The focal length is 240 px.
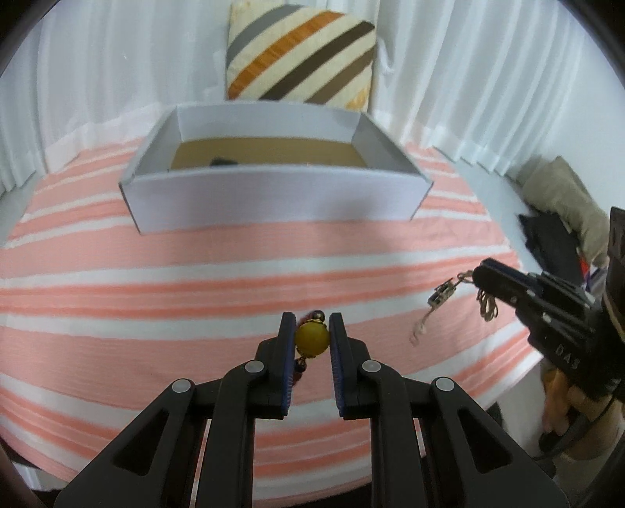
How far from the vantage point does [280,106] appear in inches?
18.79

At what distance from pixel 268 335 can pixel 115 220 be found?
1.065 ft

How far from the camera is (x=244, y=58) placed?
1.286ft

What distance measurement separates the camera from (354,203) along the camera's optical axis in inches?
14.53

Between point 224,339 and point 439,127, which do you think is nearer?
point 224,339

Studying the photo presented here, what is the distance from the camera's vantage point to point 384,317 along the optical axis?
299mm

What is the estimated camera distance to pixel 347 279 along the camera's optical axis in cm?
32.6

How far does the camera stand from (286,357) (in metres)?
0.082

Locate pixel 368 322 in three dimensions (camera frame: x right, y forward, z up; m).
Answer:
(0.073, 0.291, -0.080)

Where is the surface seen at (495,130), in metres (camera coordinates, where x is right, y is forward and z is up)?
(0.782, 0.681, 0.541)

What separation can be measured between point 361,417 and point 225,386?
0.044 m

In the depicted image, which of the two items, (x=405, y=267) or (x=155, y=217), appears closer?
(x=155, y=217)

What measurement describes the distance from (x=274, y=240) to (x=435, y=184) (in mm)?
480

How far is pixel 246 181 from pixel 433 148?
0.779 m

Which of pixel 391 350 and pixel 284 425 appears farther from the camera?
pixel 391 350

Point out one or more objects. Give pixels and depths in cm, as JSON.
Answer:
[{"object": "striped cushion", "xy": [301, 55], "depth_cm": 41.1}, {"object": "big yellow bead", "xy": [311, 340], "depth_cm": 10.6}, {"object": "open white box", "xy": [274, 192], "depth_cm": 31.5}]

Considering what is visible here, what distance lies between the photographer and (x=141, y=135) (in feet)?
1.551

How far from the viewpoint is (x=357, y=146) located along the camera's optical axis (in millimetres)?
571
